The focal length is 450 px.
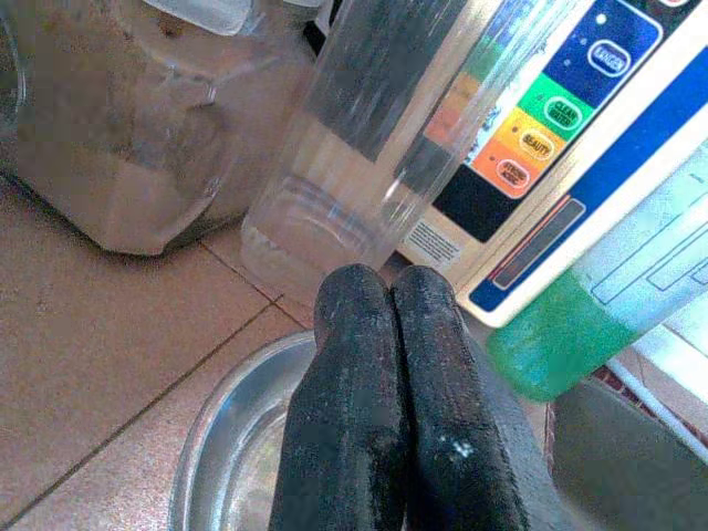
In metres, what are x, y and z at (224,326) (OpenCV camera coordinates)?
(-0.064, 0.029, 0.214)

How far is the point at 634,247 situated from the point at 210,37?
0.732 feet

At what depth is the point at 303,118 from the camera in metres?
0.19

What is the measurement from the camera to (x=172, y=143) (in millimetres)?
160

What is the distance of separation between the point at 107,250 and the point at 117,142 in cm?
7.0

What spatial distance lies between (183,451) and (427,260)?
0.18 m

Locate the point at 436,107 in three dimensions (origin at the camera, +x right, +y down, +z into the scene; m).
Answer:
(0.036, -0.073, 0.205)

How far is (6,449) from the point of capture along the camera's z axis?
5.55 inches

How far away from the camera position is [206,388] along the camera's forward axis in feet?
0.61

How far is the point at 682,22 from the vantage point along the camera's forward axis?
0.19 metres

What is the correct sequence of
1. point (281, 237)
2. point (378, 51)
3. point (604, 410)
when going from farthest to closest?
1. point (604, 410)
2. point (281, 237)
3. point (378, 51)

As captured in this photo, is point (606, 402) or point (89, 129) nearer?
point (89, 129)

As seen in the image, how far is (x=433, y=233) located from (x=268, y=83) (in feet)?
0.46

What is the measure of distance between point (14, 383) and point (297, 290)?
0.13m

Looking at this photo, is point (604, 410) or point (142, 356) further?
point (604, 410)

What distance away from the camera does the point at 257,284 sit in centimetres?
24.2

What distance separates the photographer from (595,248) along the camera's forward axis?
0.24 meters

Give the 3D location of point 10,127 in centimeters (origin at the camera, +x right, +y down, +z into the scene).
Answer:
(-14.0, -5.6, 17.7)

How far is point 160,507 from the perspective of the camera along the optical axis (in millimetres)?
148

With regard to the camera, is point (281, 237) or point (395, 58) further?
point (281, 237)

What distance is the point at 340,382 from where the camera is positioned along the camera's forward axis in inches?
2.41

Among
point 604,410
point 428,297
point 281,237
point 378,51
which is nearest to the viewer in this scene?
point 428,297

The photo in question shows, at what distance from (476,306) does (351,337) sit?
229 millimetres
